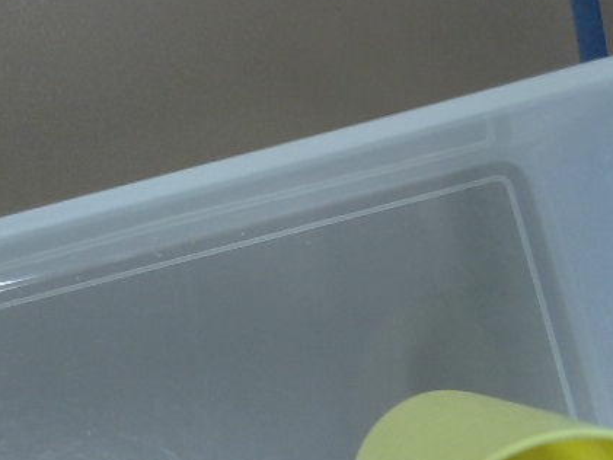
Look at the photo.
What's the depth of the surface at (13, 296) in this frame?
0.245 m

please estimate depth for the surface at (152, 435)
0.243 m

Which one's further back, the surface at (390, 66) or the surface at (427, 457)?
the surface at (390, 66)

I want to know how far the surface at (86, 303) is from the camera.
0.244 m

